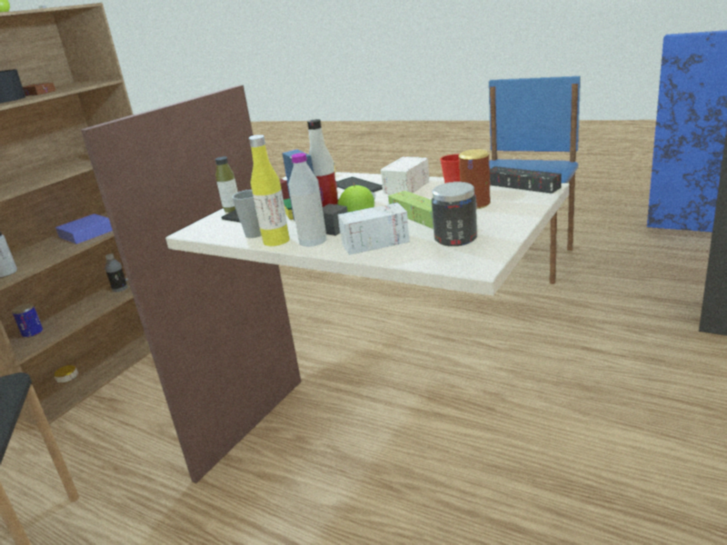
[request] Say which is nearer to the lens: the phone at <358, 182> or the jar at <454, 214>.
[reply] The jar is closer.
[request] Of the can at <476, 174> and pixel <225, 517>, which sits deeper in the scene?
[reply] Pixel <225, 517>, it's more distant.
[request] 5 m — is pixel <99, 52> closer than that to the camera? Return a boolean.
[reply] true
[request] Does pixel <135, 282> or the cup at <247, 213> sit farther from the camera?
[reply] Pixel <135, 282>, it's more distant.
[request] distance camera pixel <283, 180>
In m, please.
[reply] The depth is 1.58 m.
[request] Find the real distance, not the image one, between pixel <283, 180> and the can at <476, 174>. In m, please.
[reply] Somewhere around 0.53 m.
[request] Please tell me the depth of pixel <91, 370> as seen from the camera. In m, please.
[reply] That's 2.53 m.
